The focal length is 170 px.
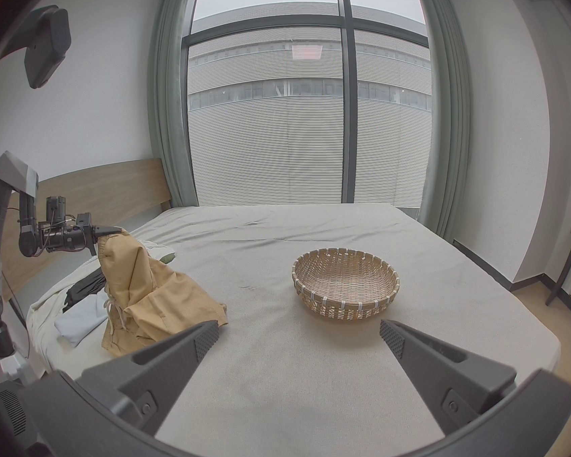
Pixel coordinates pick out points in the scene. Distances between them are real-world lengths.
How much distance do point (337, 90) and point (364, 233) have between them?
1219 millimetres

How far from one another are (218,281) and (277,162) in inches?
45.80

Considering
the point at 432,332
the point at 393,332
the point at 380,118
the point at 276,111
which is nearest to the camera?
the point at 393,332

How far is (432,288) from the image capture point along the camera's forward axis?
406 millimetres

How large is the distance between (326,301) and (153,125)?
73.50 inches

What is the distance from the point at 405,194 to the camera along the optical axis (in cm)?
130.8

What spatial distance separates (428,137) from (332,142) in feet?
2.793

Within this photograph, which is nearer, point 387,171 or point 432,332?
point 432,332

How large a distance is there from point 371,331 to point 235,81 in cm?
183.8

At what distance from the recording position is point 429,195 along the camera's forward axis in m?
1.167

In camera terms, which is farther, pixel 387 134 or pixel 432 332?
pixel 387 134

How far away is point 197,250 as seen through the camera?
2.410 ft

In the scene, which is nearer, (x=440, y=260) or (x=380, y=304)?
(x=380, y=304)

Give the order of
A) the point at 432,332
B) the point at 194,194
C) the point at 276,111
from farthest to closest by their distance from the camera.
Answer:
1. the point at 194,194
2. the point at 276,111
3. the point at 432,332

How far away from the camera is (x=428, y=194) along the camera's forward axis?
1172 millimetres

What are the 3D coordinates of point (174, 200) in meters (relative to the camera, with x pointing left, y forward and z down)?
(1.037, 1.479, -0.260)

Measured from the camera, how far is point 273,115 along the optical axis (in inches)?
51.36

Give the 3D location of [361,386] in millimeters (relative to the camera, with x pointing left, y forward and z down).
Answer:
(-126, 218, 273)

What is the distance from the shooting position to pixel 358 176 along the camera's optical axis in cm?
132.2

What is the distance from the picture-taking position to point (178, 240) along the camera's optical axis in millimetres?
834

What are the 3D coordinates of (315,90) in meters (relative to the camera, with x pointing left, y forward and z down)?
(-0.228, 1.202, -1.125)

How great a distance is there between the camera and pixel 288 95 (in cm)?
123.4

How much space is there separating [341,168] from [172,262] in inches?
54.40
